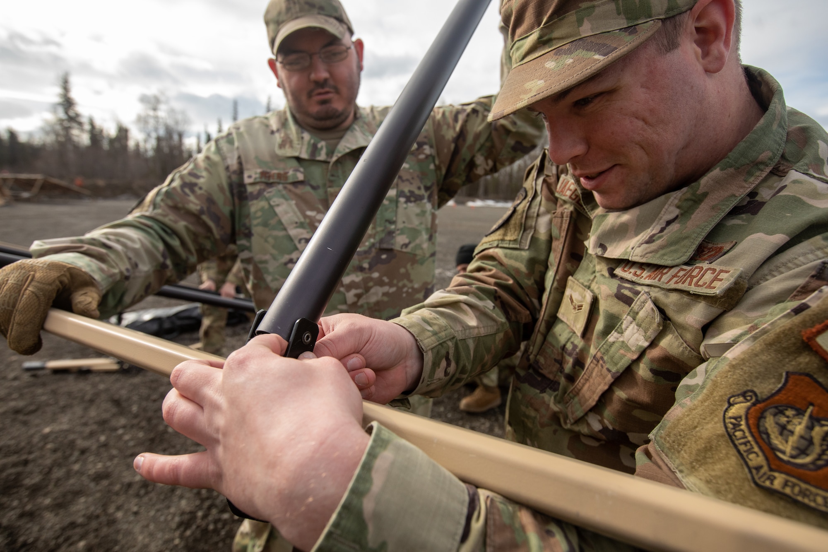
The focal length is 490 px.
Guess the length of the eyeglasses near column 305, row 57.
Roughly 13.2cm.
